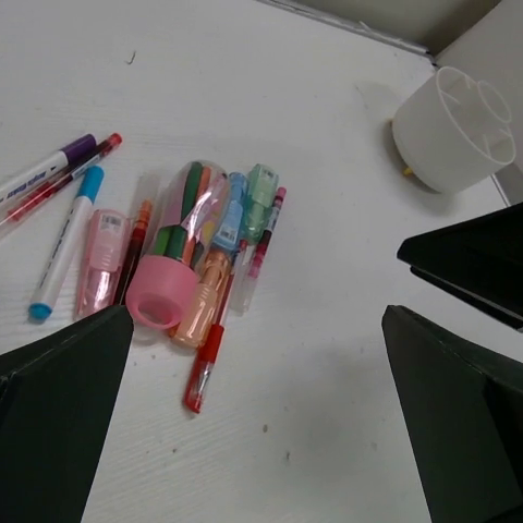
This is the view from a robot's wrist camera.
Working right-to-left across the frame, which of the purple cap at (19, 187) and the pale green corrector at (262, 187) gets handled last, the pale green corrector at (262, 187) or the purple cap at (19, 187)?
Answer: the purple cap
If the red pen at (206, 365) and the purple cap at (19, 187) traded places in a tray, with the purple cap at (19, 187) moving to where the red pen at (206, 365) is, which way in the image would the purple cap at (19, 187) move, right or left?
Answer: right
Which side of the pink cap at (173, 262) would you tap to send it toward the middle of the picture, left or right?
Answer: left
